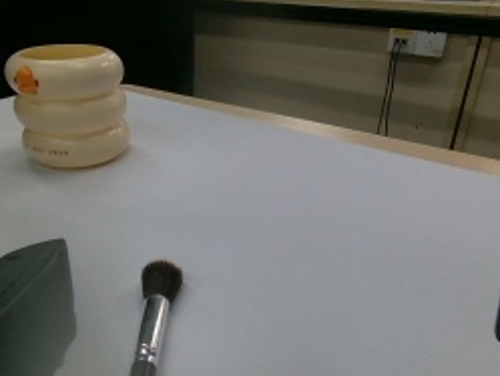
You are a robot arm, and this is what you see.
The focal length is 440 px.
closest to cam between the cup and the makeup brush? The makeup brush.
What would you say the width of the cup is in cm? 9.8 centimetres.
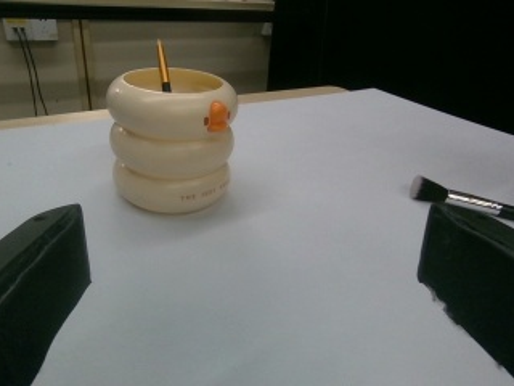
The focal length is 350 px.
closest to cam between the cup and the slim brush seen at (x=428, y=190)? The cup.
